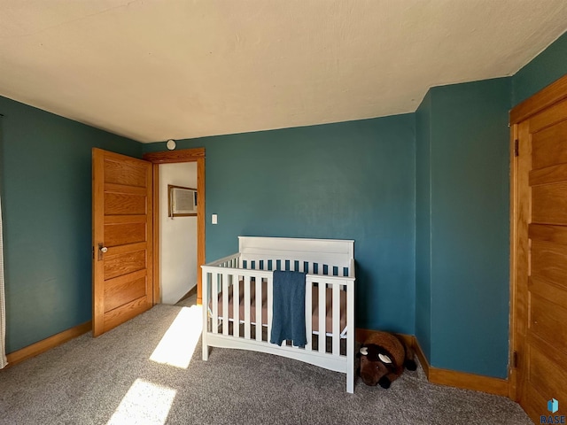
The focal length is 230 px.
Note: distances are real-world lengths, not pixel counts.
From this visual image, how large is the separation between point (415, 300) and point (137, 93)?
117 inches

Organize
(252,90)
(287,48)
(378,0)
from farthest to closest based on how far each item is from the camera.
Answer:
1. (252,90)
2. (287,48)
3. (378,0)

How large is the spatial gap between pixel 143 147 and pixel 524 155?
151 inches

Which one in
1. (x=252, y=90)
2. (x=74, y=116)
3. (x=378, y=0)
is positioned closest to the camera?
(x=378, y=0)

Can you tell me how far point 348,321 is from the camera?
1.65 meters

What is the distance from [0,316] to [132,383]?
3.77 ft

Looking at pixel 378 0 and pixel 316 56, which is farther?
pixel 316 56

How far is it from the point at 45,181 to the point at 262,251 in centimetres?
213

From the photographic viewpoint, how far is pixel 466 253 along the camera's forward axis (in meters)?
1.65

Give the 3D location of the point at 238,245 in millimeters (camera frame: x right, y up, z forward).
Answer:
(-533, -396, 2770)

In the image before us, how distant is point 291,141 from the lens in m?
2.57

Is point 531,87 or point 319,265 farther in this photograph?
point 319,265

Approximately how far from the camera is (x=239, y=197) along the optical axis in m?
2.78

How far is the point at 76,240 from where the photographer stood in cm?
239

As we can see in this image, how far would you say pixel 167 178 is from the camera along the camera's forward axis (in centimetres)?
338

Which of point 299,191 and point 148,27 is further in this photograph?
point 299,191

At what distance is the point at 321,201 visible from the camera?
2492 millimetres

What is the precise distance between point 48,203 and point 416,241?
3437mm

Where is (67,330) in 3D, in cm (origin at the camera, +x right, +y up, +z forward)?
(-212, -116, 228)

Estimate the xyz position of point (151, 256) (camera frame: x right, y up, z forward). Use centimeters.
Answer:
(-172, -57, 304)

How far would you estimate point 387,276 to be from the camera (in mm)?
2303

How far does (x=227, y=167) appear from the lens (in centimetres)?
282

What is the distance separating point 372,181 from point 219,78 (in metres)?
1.64
